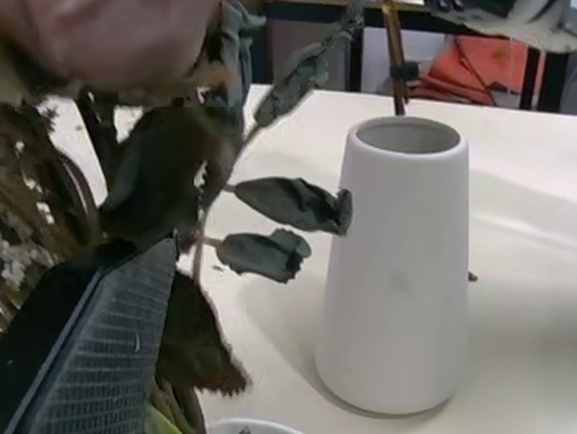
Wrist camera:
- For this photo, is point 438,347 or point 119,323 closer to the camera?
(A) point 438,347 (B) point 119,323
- (B)
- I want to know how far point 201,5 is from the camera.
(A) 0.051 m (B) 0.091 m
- (B)
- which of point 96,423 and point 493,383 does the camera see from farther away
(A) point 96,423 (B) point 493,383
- (B)
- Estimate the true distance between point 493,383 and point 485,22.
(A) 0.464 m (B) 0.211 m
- (B)
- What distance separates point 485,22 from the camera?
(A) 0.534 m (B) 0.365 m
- (B)
